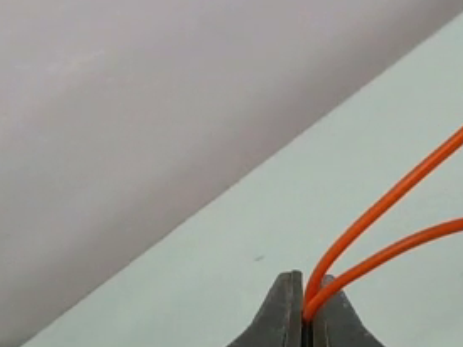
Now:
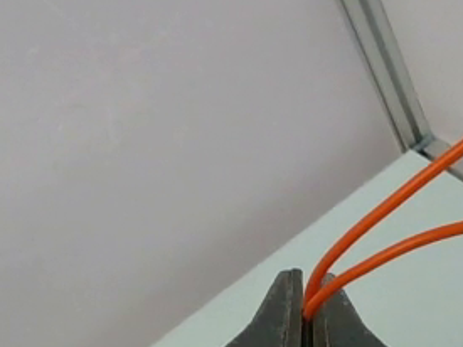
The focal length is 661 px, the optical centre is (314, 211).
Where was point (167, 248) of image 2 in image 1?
[258, 87]
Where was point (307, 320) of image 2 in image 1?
on the gripper
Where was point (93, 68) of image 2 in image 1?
out of view
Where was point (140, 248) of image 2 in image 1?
[235, 86]
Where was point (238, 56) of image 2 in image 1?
out of view
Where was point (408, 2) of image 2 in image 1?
out of view
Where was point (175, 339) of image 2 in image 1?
[269, 169]
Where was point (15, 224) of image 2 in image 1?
[133, 61]
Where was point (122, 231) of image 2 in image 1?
[222, 70]
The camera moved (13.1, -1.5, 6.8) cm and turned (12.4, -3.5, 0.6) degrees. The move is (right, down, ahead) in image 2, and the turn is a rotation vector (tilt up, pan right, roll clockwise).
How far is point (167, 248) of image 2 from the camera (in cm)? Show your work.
Match in image 1: (258, 87)
Lens distortion: small
Corrected for the turn = (258, 87) rotated by (-12.4, 3.5, -0.6) degrees = (299, 232)
Parallax in x = 299 - 167 = 132 px
Pixels from centre = 299 - 314 = -15 px
Depth = (focal length * move right - pixels from centre * move ahead) / parallax = (661 * 13.1 - (-15) * 6.8) / 132 = (8659.1 - (-102)) / 132 = 8761.1 / 132 = 66.4 cm
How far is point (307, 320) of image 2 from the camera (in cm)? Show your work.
Match in image 1: it moves with the camera, so can't triangulate
Depth by eye ~ 11.5 cm
